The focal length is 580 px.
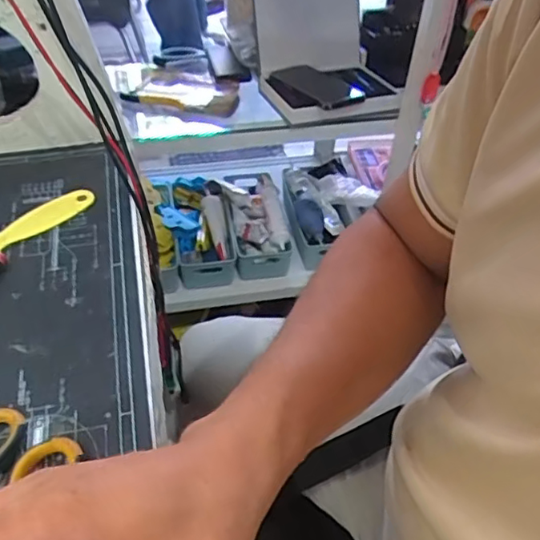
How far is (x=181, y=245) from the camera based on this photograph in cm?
105.4

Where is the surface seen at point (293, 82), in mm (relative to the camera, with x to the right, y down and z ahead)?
(40, -323, 1002)

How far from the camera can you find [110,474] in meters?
0.22

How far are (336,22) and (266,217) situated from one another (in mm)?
350

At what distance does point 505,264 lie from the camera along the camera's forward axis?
26.7 centimetres

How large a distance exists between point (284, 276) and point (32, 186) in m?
0.63

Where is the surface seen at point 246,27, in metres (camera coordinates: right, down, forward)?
(-0.042, -0.432, 1.035)

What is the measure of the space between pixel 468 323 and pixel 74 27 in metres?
0.37

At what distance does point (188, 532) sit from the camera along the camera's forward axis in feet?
0.69

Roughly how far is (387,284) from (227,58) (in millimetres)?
816

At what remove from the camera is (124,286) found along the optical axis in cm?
43.1

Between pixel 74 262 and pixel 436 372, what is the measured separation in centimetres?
32.0

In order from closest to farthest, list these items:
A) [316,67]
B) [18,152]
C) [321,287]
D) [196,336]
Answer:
[321,287] < [18,152] < [196,336] < [316,67]

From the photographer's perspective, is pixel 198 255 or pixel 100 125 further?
pixel 198 255

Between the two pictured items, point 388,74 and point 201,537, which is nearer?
point 201,537

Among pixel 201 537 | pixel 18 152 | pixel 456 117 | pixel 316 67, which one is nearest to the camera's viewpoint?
pixel 201 537

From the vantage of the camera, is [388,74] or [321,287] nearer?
[321,287]

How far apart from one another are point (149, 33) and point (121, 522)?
2410mm

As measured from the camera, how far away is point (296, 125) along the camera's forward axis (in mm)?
890

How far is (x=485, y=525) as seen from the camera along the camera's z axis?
278 millimetres

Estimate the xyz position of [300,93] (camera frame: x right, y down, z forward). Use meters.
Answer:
(0.052, -0.308, 1.018)

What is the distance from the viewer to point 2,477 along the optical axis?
0.32 m

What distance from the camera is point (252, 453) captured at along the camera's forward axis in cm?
25.4
